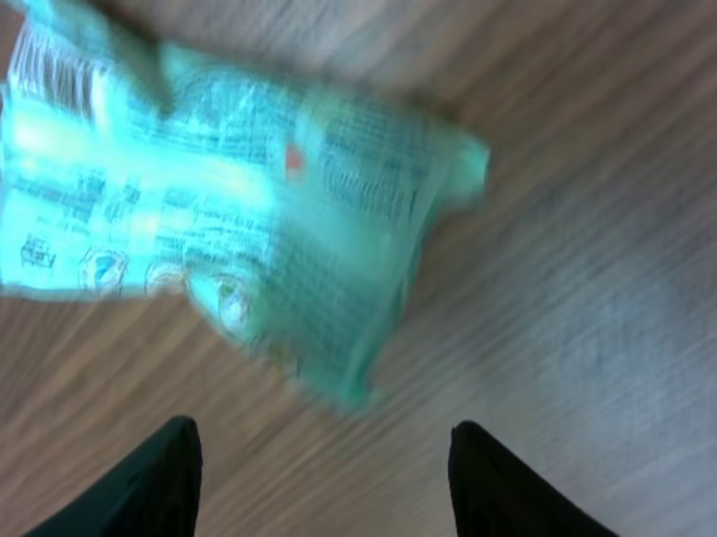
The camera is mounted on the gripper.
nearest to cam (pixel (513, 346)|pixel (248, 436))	Pixel (513, 346)
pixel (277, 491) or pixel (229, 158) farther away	Pixel (277, 491)
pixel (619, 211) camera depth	12.6 centimeters
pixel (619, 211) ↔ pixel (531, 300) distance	3.2 centimeters
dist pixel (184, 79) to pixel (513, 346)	11.6 centimeters
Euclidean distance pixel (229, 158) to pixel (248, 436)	9.9 centimeters
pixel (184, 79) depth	12.0 centimeters
